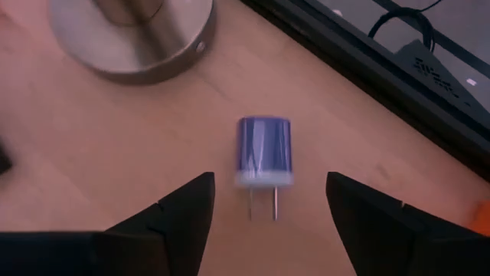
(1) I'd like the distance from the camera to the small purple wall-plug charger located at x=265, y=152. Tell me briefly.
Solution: The small purple wall-plug charger located at x=265, y=152 sits about 0.122 metres away.
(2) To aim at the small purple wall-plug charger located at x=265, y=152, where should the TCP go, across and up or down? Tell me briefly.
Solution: Translate 0.001 metres left and 0.006 metres up.
